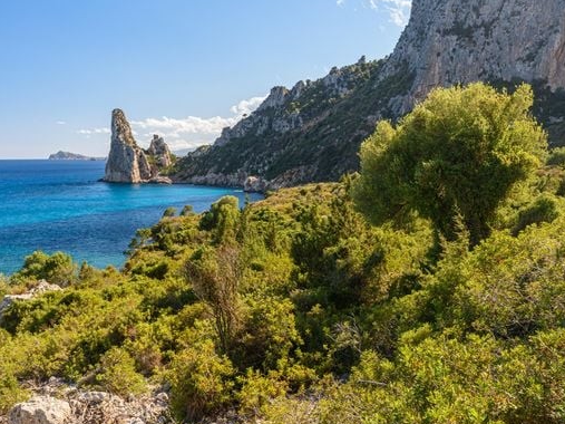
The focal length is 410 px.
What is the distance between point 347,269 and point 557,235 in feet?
23.2

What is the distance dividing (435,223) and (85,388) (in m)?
14.5

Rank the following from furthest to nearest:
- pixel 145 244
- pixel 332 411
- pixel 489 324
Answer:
pixel 145 244 → pixel 489 324 → pixel 332 411

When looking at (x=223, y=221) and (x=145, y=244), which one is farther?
(x=145, y=244)

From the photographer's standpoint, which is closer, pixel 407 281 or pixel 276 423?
pixel 276 423

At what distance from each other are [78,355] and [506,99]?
18.9 m

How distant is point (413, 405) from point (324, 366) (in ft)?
17.5

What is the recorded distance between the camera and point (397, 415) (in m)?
5.12

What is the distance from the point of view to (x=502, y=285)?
8363mm

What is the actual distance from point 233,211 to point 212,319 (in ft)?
112

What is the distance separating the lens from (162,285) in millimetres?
23397

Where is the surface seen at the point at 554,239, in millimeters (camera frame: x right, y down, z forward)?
(6729, 679, 10264)

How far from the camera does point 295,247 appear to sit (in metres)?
20.3

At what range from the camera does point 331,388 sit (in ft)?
25.8

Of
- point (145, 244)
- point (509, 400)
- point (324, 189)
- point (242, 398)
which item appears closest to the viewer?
point (509, 400)

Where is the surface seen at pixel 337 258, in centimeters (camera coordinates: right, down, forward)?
(224, 190, 1690)

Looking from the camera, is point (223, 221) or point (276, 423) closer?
point (276, 423)

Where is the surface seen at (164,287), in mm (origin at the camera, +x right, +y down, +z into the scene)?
(-6163, 3930, 21420)

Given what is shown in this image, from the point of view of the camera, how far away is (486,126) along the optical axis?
16520 mm

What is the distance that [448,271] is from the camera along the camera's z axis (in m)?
10.8

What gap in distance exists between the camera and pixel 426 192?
1725 cm

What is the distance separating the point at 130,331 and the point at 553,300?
13.3 meters

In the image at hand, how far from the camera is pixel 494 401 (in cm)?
481
